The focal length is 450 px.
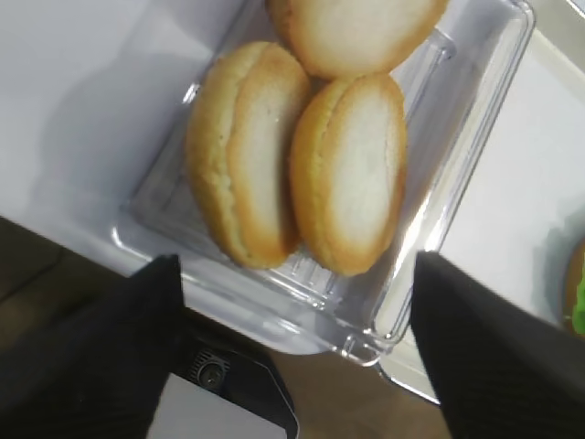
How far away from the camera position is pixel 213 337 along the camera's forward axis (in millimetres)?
1027

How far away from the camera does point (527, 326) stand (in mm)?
80

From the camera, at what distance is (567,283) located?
0.306m

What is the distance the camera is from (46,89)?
0.665 ft

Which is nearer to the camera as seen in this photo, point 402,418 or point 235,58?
point 235,58

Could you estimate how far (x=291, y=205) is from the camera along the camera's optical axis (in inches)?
7.80

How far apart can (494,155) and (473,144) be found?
1.35 inches

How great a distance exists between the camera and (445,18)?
282 millimetres

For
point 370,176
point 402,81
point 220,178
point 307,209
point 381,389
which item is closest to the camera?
point 220,178

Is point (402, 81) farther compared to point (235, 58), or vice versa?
point (402, 81)

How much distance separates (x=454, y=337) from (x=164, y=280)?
2.58 inches

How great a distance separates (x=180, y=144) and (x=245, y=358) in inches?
35.64

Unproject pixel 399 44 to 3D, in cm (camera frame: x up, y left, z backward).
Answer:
(8.0, -5.5, -23.3)

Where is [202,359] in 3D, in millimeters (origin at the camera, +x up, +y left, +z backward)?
(-348, 198, -973)

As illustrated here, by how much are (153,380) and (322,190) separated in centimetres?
9.9

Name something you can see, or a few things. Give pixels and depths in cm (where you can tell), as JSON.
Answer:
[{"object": "pale bun halves", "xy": [302, 165], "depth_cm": 17.8}, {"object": "clear bun box", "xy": [457, 175]}]

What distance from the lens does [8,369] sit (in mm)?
65

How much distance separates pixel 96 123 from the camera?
0.209m
